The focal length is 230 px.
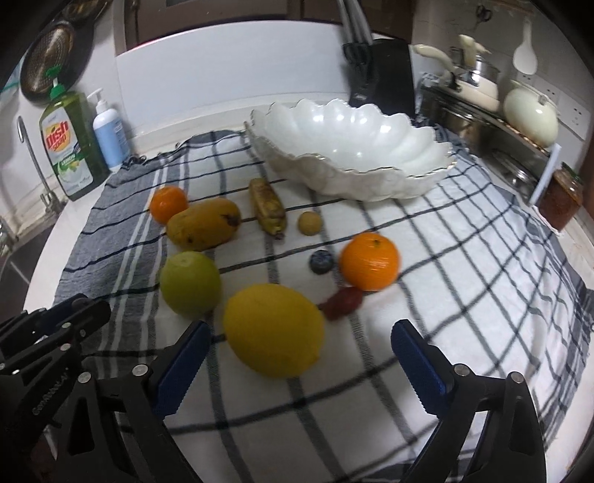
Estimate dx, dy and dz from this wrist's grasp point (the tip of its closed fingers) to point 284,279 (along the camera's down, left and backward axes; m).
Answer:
(-0.017, 0.014, -0.057)

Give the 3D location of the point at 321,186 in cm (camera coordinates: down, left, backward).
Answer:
(-6.7, -2.1, -21.7)

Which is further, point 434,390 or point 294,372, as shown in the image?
point 294,372

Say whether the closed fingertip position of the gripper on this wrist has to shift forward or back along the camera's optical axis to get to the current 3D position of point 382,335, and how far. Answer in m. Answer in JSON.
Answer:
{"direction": "forward", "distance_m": 0.026}

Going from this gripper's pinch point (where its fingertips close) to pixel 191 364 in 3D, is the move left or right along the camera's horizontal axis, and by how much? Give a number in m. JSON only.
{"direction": "left", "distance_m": 0.048}

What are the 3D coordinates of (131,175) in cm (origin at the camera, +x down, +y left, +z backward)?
(-13.9, 29.4, -30.1)

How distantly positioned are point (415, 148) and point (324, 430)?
38.3 centimetres

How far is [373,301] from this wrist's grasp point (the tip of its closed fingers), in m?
0.072

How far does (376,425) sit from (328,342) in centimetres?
7.0

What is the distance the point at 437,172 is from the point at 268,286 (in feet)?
0.608

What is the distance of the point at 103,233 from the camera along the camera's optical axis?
0.218 metres

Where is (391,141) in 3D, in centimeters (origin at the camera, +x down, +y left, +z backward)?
(-19.6, -15.7, -33.7)

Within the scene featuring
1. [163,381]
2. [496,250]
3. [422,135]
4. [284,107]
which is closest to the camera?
[163,381]

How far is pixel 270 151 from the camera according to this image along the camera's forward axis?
207mm

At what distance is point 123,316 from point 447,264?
312 mm

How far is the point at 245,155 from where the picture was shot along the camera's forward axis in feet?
1.091

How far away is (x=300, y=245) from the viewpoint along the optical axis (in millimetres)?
210

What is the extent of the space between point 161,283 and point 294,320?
10.2 centimetres

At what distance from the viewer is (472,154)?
0.421 meters

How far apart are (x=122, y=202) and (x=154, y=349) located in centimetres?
24.9

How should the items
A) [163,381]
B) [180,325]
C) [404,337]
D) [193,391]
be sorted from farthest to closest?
1. [180,325]
2. [193,391]
3. [404,337]
4. [163,381]

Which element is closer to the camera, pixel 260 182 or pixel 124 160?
pixel 260 182

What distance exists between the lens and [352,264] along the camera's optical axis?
0.166 meters

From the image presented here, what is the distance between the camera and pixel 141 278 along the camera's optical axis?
7.09 inches

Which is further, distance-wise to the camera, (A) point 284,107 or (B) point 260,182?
(A) point 284,107

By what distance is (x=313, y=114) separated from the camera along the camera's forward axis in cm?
35.1

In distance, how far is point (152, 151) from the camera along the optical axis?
0.380 meters
